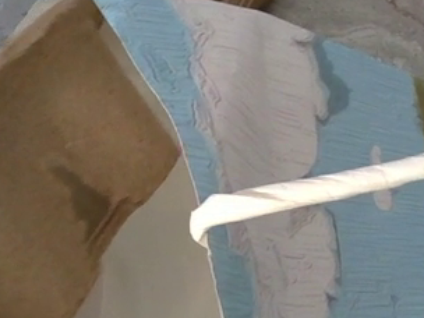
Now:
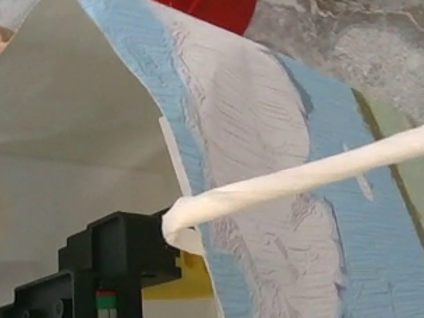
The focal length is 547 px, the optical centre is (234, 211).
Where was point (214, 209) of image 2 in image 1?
moved
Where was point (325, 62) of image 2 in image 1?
out of view
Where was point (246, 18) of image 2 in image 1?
out of view
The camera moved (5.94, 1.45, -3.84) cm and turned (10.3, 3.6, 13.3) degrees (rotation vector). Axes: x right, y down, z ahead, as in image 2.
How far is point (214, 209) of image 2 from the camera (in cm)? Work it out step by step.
Same point in image 1: it moved, so can't triangulate
Estimated depth ~ 10.6 cm
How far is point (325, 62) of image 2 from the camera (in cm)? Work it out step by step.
Same point in image 1: out of view, so can't triangulate
Estimated depth ~ 40.7 cm
